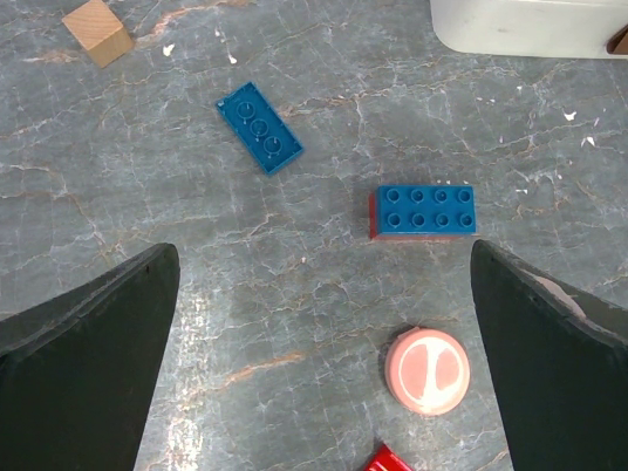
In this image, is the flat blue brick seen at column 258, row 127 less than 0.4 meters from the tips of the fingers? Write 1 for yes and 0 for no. 1
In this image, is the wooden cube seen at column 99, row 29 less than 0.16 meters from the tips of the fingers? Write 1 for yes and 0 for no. 0
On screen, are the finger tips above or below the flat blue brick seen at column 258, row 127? below
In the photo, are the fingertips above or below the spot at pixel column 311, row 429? above
